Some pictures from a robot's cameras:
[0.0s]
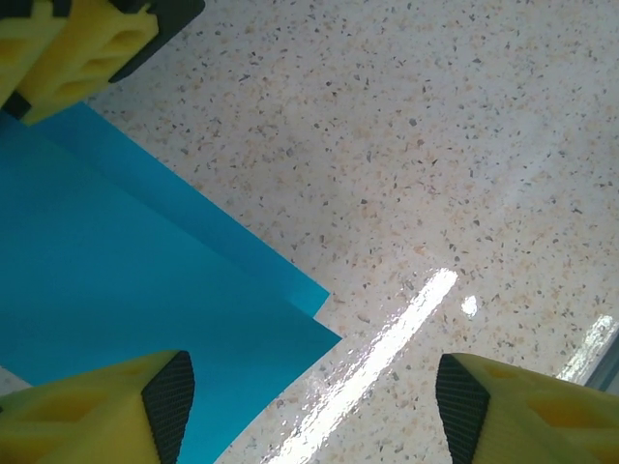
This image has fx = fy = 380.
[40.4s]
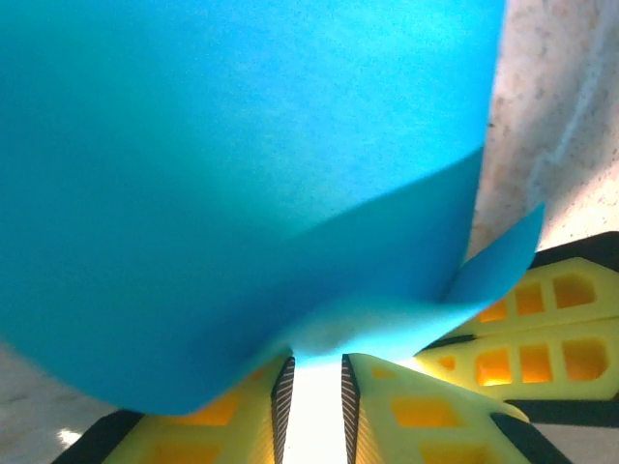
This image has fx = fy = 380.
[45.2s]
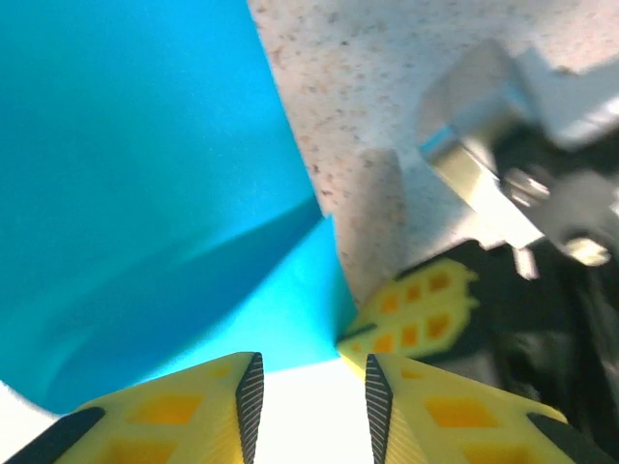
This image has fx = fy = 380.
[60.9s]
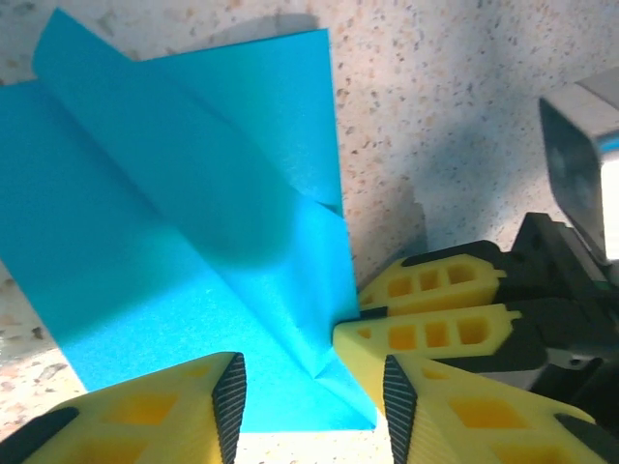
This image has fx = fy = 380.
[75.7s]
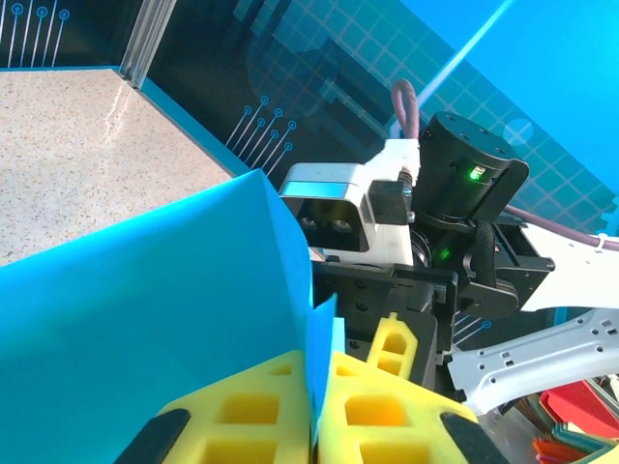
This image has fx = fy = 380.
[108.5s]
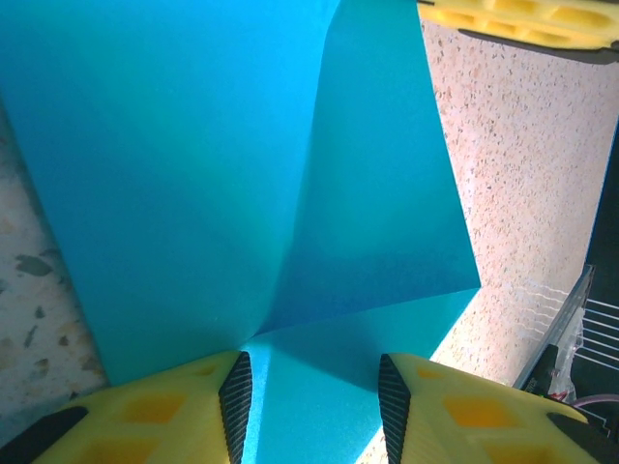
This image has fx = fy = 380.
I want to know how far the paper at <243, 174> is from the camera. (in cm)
8.1 centimetres
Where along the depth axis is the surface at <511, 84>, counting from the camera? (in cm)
18.5 centimetres
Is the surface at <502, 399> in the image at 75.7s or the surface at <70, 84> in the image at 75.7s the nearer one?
the surface at <502, 399> in the image at 75.7s
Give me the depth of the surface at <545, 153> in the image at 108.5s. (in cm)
25.6 centimetres
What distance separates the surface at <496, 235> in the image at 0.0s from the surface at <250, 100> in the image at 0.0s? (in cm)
13.4 centimetres
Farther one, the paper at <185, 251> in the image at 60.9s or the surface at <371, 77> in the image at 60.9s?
the surface at <371, 77> in the image at 60.9s
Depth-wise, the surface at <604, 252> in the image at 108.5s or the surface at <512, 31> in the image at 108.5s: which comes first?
the surface at <512, 31> in the image at 108.5s
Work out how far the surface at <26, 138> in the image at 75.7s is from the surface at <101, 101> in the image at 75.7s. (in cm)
17.8 centimetres
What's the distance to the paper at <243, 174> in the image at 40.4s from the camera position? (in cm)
6.0 centimetres
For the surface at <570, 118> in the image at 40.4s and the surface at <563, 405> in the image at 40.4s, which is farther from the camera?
the surface at <570, 118> in the image at 40.4s
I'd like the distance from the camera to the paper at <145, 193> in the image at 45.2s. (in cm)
9.6 centimetres
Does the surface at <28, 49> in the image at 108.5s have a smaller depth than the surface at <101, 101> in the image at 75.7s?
yes
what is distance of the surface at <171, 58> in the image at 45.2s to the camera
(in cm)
9.0 centimetres
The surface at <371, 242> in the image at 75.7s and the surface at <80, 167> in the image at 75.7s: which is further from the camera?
the surface at <80, 167> in the image at 75.7s
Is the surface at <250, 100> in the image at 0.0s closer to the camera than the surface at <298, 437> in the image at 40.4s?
no
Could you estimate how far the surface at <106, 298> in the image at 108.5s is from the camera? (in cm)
6.7 centimetres
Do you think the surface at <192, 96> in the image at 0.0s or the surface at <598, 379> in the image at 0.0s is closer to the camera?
the surface at <192, 96> in the image at 0.0s
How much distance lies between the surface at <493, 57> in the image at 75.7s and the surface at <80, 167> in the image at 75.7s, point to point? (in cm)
63.0 centimetres
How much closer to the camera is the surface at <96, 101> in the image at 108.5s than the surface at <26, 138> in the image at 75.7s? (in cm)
44.8 centimetres
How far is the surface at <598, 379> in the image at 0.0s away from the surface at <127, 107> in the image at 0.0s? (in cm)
26.0 centimetres
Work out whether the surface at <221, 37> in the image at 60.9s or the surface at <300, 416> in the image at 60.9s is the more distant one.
the surface at <300, 416> in the image at 60.9s
